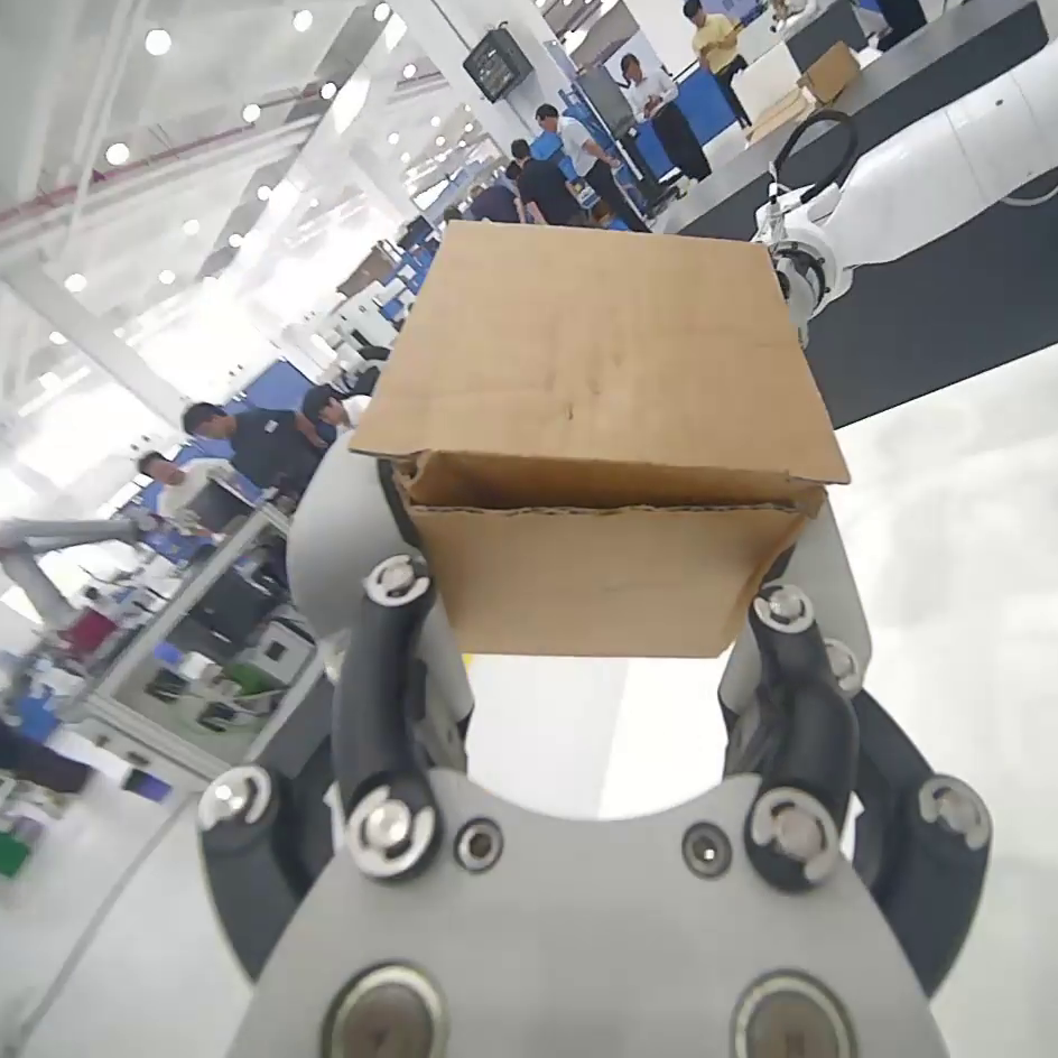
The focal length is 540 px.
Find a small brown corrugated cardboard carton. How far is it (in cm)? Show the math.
Pixel: (602, 423)
Endpoints: (354, 434), (837, 448)
Size in the image = sqrt((837 - 354)^2 + (448 - 434)^2) = 483 px
Real size: about 8.1 cm
Depth = focal length * real size / size in the image = 540 * 8.1 / 483 = 9.1 cm
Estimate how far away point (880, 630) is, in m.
0.481
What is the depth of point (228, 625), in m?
3.082
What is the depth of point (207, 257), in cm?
769.0
